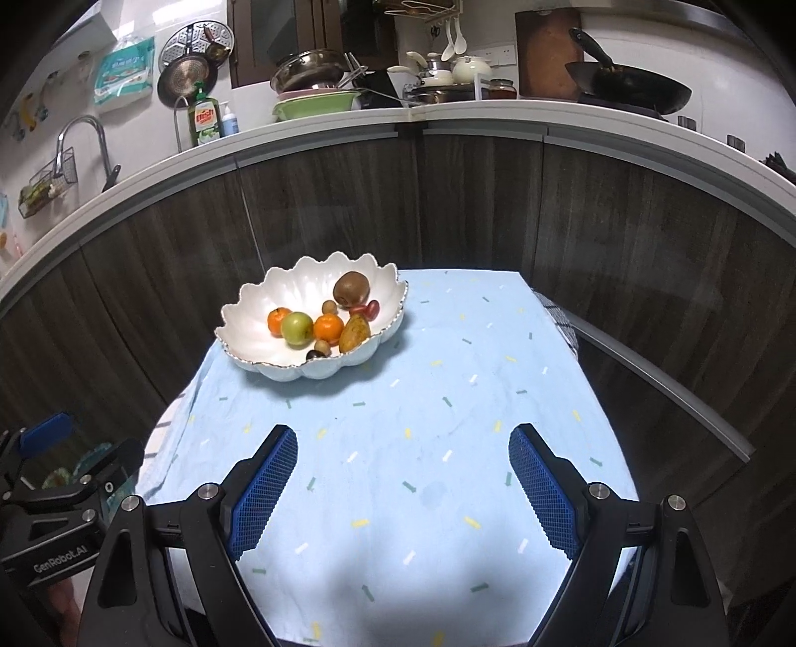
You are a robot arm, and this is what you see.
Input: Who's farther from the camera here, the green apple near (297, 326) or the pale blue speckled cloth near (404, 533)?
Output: the green apple
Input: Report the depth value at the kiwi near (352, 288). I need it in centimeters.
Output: roughly 47 cm
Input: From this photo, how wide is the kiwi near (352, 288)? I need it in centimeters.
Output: roughly 5 cm
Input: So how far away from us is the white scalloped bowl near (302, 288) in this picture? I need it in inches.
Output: roughly 20 in
